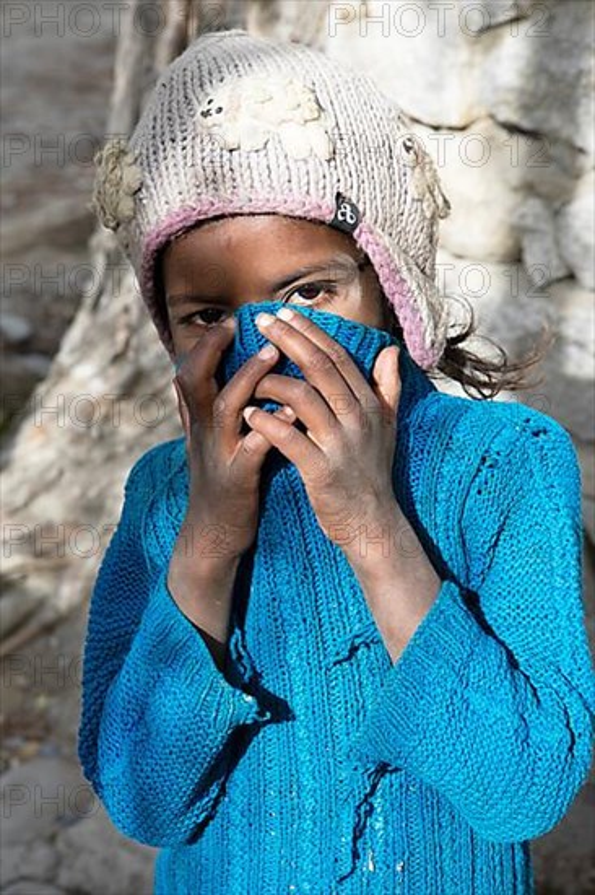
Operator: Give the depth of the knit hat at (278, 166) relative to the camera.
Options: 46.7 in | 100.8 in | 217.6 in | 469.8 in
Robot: 46.7 in
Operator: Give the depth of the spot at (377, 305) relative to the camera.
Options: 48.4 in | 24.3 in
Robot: 48.4 in
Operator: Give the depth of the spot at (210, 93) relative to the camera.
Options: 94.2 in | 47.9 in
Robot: 47.9 in
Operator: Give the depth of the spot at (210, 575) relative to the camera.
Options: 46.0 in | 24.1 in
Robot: 46.0 in
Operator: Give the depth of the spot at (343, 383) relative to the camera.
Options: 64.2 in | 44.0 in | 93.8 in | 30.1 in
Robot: 44.0 in
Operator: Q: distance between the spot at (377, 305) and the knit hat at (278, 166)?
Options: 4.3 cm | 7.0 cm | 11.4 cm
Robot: 11.4 cm
